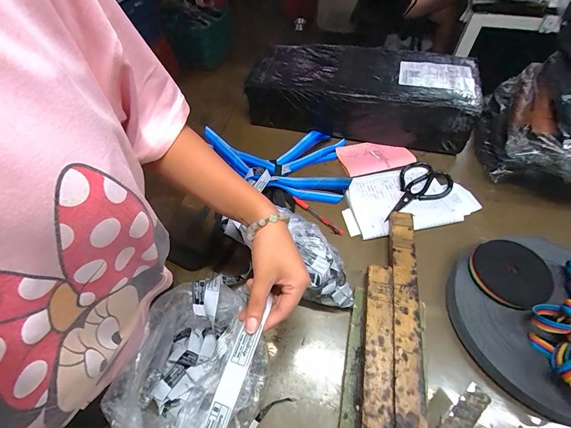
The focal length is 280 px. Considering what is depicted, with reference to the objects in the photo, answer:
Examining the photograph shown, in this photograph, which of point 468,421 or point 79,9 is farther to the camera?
point 468,421

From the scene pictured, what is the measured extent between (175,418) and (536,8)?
63.91 inches

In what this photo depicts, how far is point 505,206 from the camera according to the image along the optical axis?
1.814 ft

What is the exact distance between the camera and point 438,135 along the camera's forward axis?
2.054 feet

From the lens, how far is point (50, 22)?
176mm

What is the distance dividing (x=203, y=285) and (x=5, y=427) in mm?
237

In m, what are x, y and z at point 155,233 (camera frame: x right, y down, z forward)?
(-0.122, 0.018, 0.262)

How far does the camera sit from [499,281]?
0.43m

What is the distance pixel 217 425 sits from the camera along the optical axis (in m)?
0.24

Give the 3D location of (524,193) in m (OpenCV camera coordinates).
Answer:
(0.468, -0.040, 0.546)

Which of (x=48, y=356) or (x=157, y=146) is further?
(x=157, y=146)

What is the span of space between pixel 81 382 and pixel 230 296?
0.19 meters

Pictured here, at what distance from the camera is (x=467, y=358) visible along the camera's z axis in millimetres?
412

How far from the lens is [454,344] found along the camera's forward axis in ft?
1.39

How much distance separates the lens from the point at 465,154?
634 mm

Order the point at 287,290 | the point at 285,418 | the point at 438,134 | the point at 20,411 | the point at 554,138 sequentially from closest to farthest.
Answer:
1. the point at 20,411
2. the point at 287,290
3. the point at 285,418
4. the point at 554,138
5. the point at 438,134

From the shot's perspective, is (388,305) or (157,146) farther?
(388,305)

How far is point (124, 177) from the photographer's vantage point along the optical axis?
0.21 m

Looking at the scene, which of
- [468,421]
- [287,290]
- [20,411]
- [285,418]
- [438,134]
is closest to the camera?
[20,411]

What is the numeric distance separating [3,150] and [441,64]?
2.569 feet

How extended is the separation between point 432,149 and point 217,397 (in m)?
0.65

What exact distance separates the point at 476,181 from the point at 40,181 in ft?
2.36

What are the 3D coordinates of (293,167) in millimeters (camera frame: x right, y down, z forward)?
(19, -110, 660)
